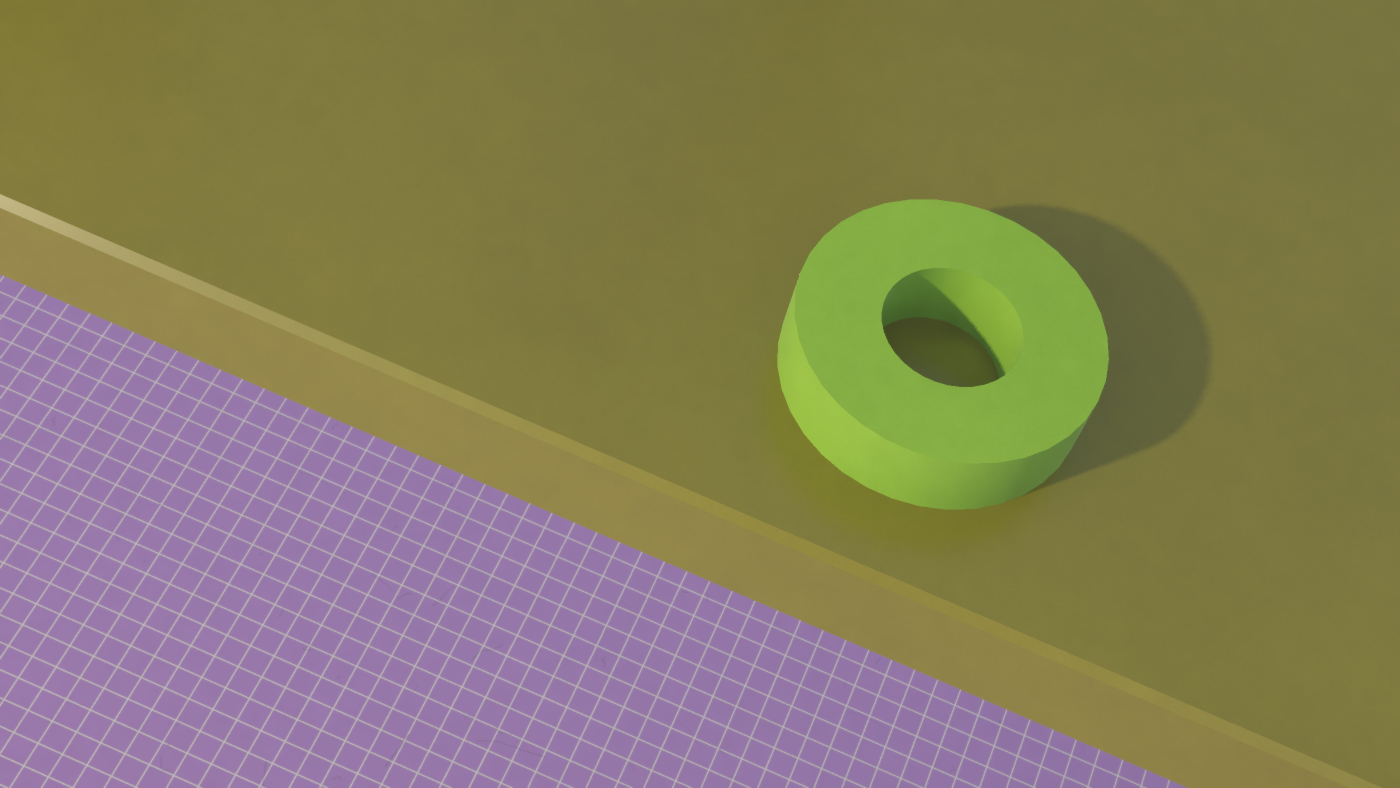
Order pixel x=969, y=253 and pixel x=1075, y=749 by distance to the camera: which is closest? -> Pixel x=969, y=253.
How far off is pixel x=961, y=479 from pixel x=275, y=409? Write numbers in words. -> One hundred seven centimetres.
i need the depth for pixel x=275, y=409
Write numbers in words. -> One hundred fifty-one centimetres.
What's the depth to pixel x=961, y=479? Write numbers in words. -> Forty-nine centimetres.
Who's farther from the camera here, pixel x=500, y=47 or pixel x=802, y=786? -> Pixel x=802, y=786.
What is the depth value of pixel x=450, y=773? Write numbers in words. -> One hundred thirty-nine centimetres.
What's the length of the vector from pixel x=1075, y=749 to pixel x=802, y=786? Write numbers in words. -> Eighteen centimetres.
